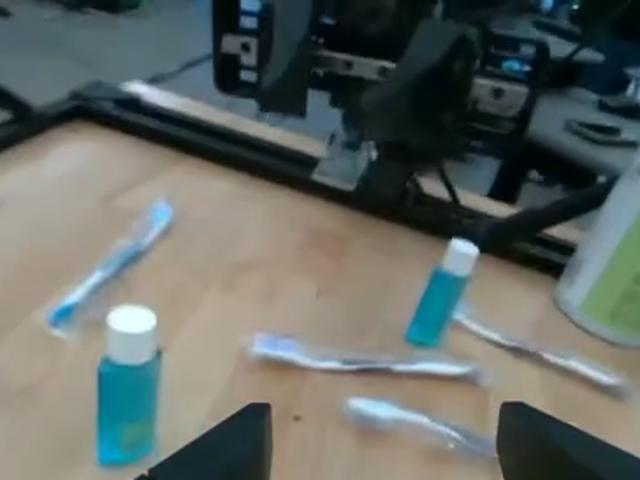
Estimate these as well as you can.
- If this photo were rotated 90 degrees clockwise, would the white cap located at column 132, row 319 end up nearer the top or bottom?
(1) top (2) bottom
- (1) top
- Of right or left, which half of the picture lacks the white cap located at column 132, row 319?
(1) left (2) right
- (2) right
